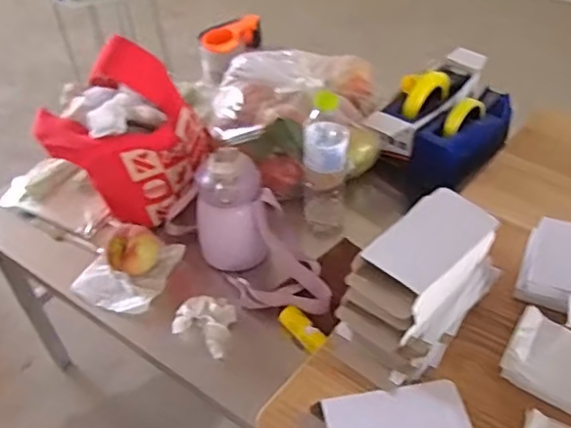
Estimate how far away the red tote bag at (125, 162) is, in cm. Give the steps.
Endpoints: (40, 108), (160, 227)
Physical span ≈ 26.7 cm
Apparent span = √((160 − 40)² + (227 − 108)²) = 169 px
Focal length ≈ 600 px
Distance = focal length × physical span / apparent span = 600 × 26.7 / 169 = 94.8 cm
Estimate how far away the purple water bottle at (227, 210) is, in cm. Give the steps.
Endpoints: (224, 147), (234, 273)
Physical span ≈ 18.7 cm
Apparent span = √((234 − 224)² + (273 − 147)²) = 126 px
Distance = focal length × physical span / apparent span = 600 × 18.7 / 126 = 89.0 cm
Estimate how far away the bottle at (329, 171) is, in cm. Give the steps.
Endpoints: (330, 90), (319, 233)
Physical span ≈ 21.9 cm
Apparent span = √((330 − 319)² + (233 − 90)²) = 143 px
Distance = focal length × physical span / apparent span = 600 × 21.9 / 143 = 91.9 cm
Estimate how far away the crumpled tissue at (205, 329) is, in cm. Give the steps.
Endpoints: (177, 308), (230, 341)
Physical span ≈ 8.7 cm
Apparent span = √((230 − 177)² + (341 − 308)²) = 62 px
Distance = focal length × physical span / apparent span = 600 × 8.7 / 62 = 84.2 cm
